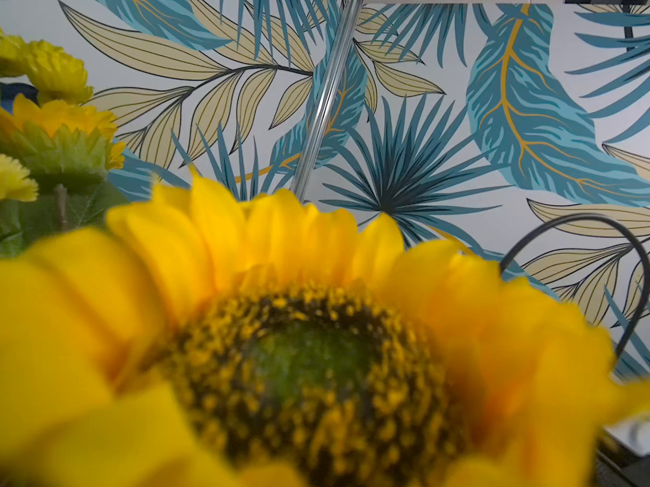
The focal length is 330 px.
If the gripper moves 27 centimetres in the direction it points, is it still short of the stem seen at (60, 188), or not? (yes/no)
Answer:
No.
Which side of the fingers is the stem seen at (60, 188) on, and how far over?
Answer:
18.9 centimetres left.
